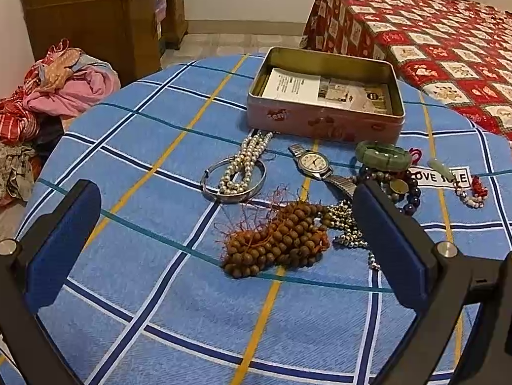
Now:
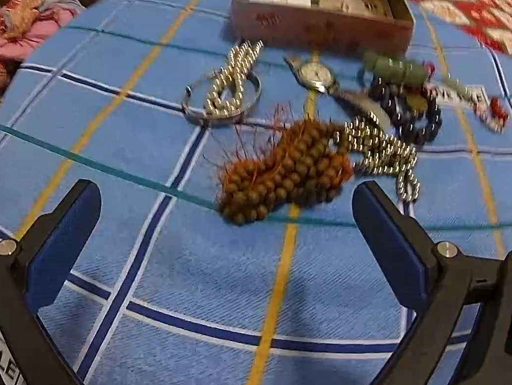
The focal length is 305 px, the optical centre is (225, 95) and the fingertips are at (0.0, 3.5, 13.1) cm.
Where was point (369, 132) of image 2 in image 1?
[351, 212]
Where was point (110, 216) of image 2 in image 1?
[137, 262]
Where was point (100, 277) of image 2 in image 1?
[126, 305]
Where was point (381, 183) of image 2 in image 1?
[356, 252]
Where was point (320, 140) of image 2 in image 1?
[305, 219]
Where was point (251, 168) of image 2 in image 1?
[249, 236]
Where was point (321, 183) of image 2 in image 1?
[302, 251]
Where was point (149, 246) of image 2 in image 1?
[166, 287]
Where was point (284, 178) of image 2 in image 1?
[273, 246]
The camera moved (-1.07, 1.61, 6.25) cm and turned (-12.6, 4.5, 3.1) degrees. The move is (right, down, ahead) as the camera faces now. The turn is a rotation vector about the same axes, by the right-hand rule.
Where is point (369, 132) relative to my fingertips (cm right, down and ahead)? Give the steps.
Same point in image 1: (351, 212)
Lens distortion: too large to triangulate
Depth ≈ 21.3 cm
Right of the camera ≈ 11.0 cm
Down from the camera ≈ 2.8 cm
Offset = (right, down, depth) − fingertips = (11.0, 2.8, 21.3) − (0.0, 3.5, 13.1) = (11.0, -0.7, 8.2) cm
Would closing now pinch that exact spot? no
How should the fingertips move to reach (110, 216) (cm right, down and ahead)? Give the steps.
Same point in image 1: (137, 262)
Lens distortion: too large to triangulate
Depth ≈ 16.6 cm
Right of the camera ≈ -7.0 cm
Down from the camera ≈ 7.4 cm
Offset = (right, down, depth) − fingertips = (-7.0, 7.4, 16.6) − (0.0, 3.5, 13.1) = (-7.0, 3.9, 3.5) cm
Would closing now pinch that exact spot? no
